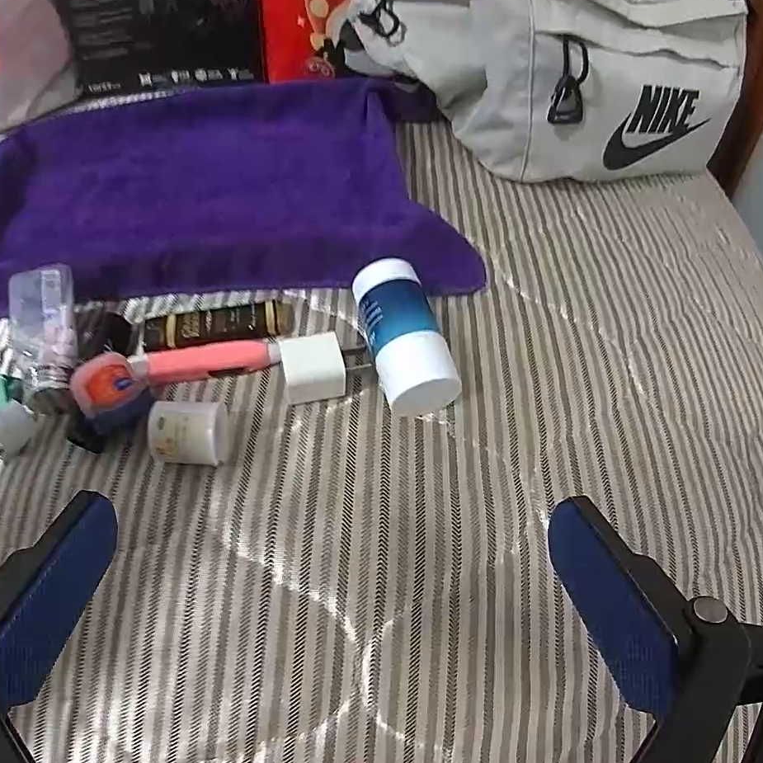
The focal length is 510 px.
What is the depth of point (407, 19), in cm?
30.9
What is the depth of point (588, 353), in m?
0.265
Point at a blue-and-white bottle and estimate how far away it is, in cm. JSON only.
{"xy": [402, 335], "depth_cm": 23.3}
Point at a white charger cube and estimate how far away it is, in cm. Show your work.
Position in the image: (313, 368)
Endpoints: (305, 336), (315, 401)
Size in pixels = √((315 − 305)² + (401 − 336)²) = 66 px
Actual size ≈ 3.2 cm
Distance = focal length × actual size ÷ size in pixels = 510 × 3.2 ÷ 66 = 24.7 cm
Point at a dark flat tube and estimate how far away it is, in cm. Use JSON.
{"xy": [219, 324], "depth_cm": 26.7}
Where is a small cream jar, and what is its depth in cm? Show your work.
Position in the image: (188, 431)
Endpoints: (189, 465), (190, 402)
Size in pixels = √((190 − 189)² + (465 − 402)²) = 63 px
Actual size ≈ 2.8 cm
Distance = focal length × actual size ÷ size in pixels = 510 × 2.8 ÷ 63 = 22.7 cm
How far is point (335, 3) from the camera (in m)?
0.363
